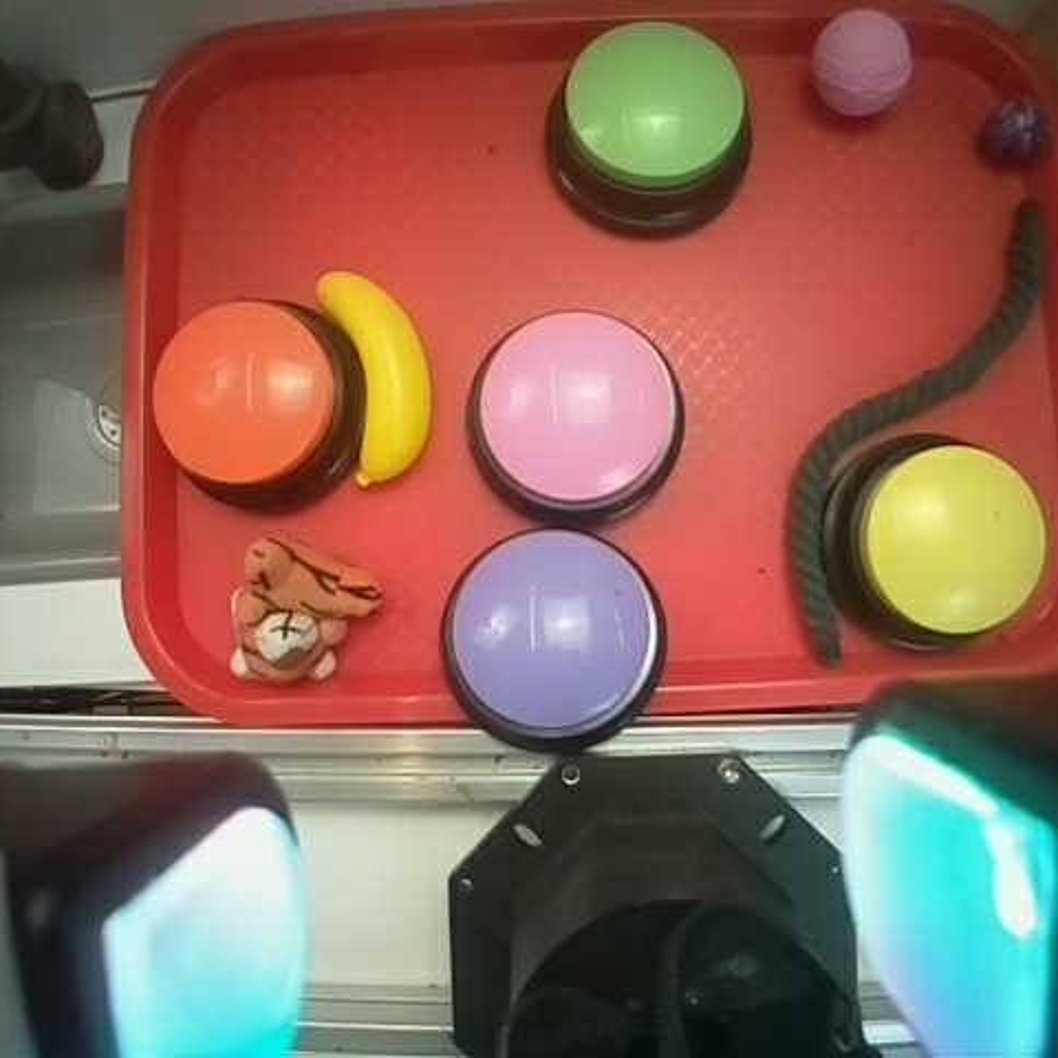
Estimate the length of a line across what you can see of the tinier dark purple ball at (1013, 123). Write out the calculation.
Actual size ≈ 2.9 cm
Opposite edges: (1013, 100), (1013, 166)
Size in the image = 166 - 100 = 66 px
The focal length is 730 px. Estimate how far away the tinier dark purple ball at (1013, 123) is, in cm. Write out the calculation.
Depth = focal length · actual size / size in the image = 730 · 2.9 / 66 = 32.1 cm
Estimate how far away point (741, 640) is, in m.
0.31
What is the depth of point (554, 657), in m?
0.28
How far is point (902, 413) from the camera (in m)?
0.31
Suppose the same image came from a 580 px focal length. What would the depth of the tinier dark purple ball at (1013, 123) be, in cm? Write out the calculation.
Depth = focal length · actual size / size in the image = 580 · 2.9 / 66 = 25.5 cm
